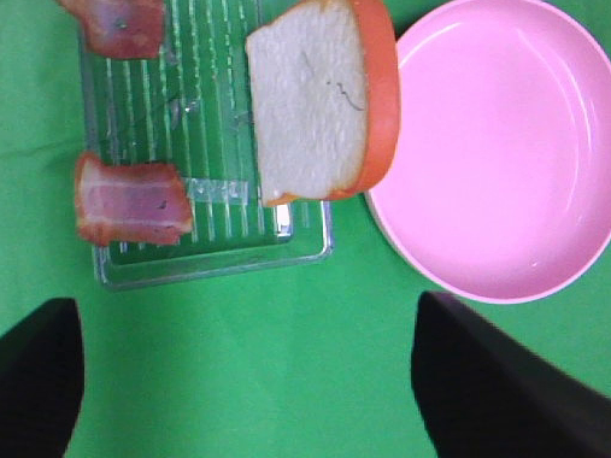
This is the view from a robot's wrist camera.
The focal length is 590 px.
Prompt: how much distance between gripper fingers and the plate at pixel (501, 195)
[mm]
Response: 357 mm.

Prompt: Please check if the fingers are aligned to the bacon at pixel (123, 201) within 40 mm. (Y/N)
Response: N.

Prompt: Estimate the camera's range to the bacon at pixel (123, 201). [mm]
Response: 353 mm.

